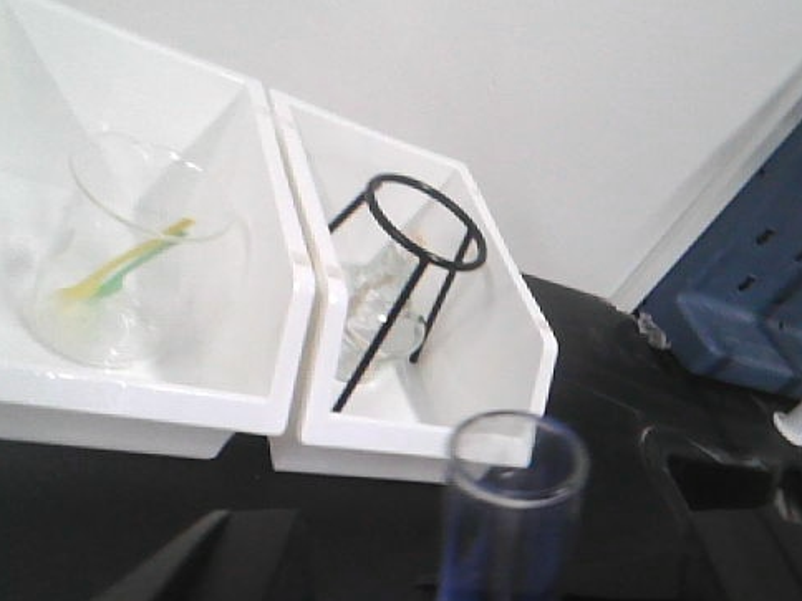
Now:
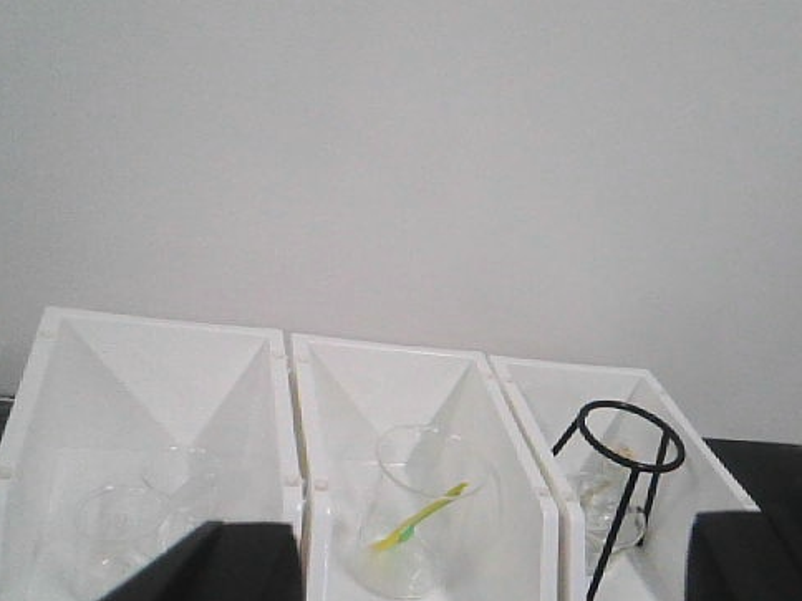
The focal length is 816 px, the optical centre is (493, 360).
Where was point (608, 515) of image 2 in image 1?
[383, 315]
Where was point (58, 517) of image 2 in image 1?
out of view
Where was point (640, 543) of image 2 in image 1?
[414, 358]
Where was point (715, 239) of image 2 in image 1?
[574, 28]
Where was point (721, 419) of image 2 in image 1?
[531, 252]
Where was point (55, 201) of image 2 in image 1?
out of view
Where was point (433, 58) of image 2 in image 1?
out of view
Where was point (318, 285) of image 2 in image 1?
out of view
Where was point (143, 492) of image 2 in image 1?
out of view
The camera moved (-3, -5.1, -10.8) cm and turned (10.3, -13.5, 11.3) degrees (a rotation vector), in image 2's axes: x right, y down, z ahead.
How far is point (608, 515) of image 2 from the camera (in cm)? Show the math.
Same point in image 1: (383, 315)
Lens distortion: small
Without the rotation = (383, 315) rotated by (-10.3, 13.5, -11.3) degrees = (583, 465)
Disparity in y = 465 - 515 = -50 px
Pixels from centre = 465 - 360 = 105 px
Depth = (focal length · move down - pixels from centre · move ahead) / disparity = (816 · (-5.1) - 105 · (-10.8)) / (-50) = (-4161.6 - (-1134)) / (-50) = -3027.6 / (-50) = 60.6 cm
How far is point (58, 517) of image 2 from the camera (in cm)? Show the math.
Same point in image 1: out of view, so can't triangulate
Estimated depth ≈ 50.4 cm
